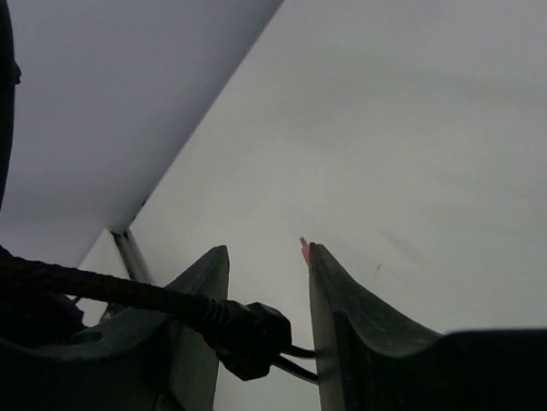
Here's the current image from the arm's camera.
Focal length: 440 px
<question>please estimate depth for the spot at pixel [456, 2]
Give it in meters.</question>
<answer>Maybe 0.394 metres.</answer>
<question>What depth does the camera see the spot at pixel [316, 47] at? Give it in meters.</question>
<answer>The camera is 0.531 metres from the spot at pixel [316, 47].</answer>
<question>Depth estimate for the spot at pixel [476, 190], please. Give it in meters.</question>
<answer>0.300 metres or so.</answer>
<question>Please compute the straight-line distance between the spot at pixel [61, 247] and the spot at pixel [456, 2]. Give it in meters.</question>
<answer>I'd say 0.661 metres.</answer>
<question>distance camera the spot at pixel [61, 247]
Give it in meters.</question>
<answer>Roughly 0.717 metres from the viewpoint.</answer>
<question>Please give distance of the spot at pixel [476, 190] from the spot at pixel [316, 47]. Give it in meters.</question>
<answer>It comes to 0.307 metres.</answer>
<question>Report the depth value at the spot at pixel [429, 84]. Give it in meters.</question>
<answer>I'd estimate 0.373 metres.</answer>
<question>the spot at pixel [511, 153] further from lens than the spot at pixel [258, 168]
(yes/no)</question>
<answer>No.</answer>
